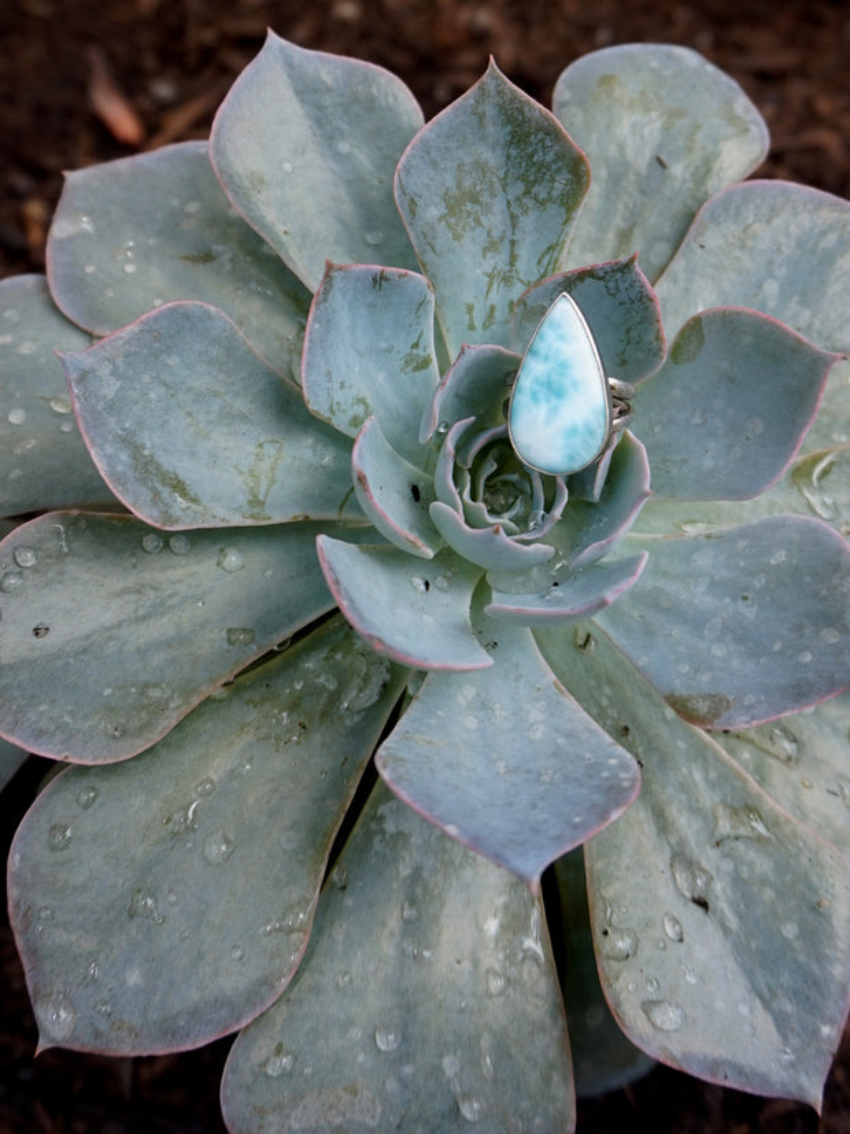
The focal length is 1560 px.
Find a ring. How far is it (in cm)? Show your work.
Pixel: (565, 395)
Edges: (562, 475), (566, 294)
Size in pixels = √((566 − 562)² + (475 − 294)²) = 181 px
Physical size ≈ 2.7 cm
Depth = focal length × physical size ÷ size in pixels = 1560 × 2.7 ÷ 181 = 23.3 cm
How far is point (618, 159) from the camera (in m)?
0.287
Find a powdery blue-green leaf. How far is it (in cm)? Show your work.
Pixel: (488, 204)
Edges: (453, 355), (496, 67)
Size in pixels = √((496 − 453)² + (355 − 67)²) = 291 px
Physical size ≈ 4.9 cm
Depth = focal length × physical size ÷ size in pixels = 1560 × 4.9 ÷ 291 = 26.3 cm
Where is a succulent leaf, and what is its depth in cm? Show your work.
Pixel: (203, 427)
Edges: (63, 355), (359, 517)
Size in pixels = √((359 − 63)² + (517 − 355)²) = 337 px
Physical size ≈ 5.4 cm
Depth = focal length × physical size ÷ size in pixels = 1560 × 5.4 ÷ 337 = 25.0 cm
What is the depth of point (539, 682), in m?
0.248
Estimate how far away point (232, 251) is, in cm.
28.5
